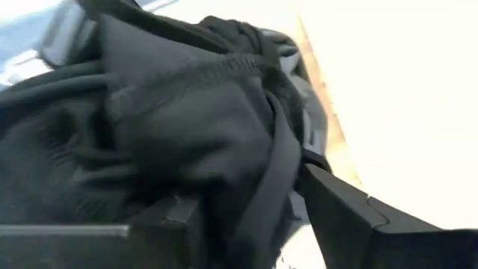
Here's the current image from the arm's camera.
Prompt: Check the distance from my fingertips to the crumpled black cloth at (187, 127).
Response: 5.7 cm.

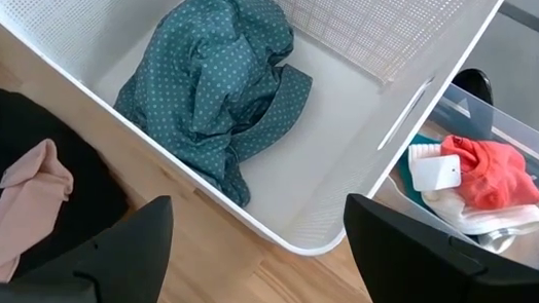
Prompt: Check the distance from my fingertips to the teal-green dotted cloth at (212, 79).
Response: 24.0 cm.

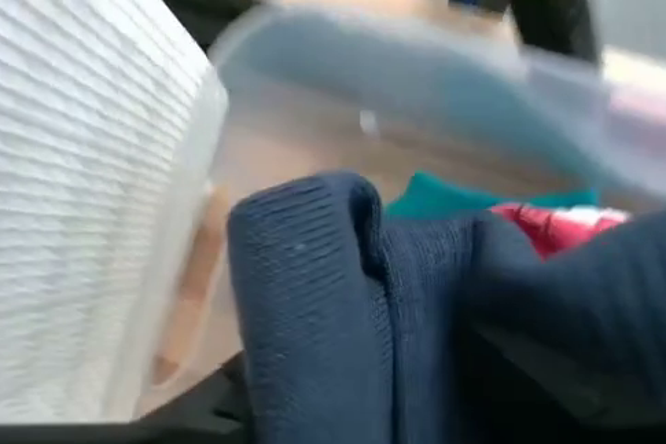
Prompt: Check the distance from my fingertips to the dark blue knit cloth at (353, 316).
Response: 3.6 cm.

